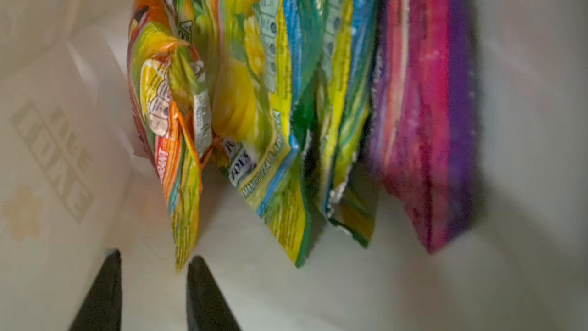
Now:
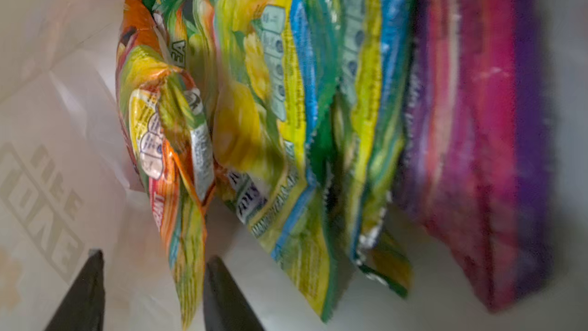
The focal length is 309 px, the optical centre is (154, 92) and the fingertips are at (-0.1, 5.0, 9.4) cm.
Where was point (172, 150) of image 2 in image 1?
[177, 112]
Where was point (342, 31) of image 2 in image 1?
[324, 17]
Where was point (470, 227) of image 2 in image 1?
[415, 182]
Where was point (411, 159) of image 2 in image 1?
[375, 126]
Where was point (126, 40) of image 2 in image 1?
[139, 17]
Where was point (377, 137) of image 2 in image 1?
[346, 105]
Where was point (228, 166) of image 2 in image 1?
[224, 136]
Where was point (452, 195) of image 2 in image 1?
[403, 155]
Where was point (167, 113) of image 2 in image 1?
[175, 79]
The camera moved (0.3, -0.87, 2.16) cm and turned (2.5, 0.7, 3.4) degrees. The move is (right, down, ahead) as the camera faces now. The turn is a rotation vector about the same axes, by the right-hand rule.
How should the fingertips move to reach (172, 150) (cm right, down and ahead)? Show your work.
Match in image 1: (177, 112)
Lens distortion: small, but non-square pixels can throw off triangulation
Depth by eye ≈ 12.0 cm
Right of the camera ≈ 0.7 cm
Down from the camera ≈ 2.1 cm
From the fingertips = (right, down, depth) - fingertips = (0.7, 2.1, 12.0) - (-0.1, 5.0, 9.4) = (0.8, -2.9, 2.6) cm
Would closing now pinch that exact spot? no
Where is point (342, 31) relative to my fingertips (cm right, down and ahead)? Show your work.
Match in image 1: (324, 17)
Lens distortion: small
Corrected for the turn = (324, 17) rotated by (-2.5, -0.7, -3.4) degrees = (313, 22)
Parallax in x = 313 - 342 = -29 px
Pixels from centre = 313 - 154 = 159 px
Depth = (focal length * move right - pixels from centre * move ahead) / parallax = (309 * 0.3 - 159 * 2.16) / (-29) = (92.7 - 343.44) / (-29) = -250.74 / (-29) = 8.6 cm
Right of the camera = (x - centre x) * depth / focal length = (342 - 154) * 8.6 / 309 = 5.2 cm
Down from the camera = (y - centre y) * depth / focal length = (31 - 92) * 8.6 / 309 = -1.7 cm
From the fingertips = (right, down, depth) - fingertips = (5.2, -1.7, 8.6) - (-0.1, 5.0, 9.4) = (5.3, -6.7, -0.8) cm
Would closing now pinch that exact spot? no
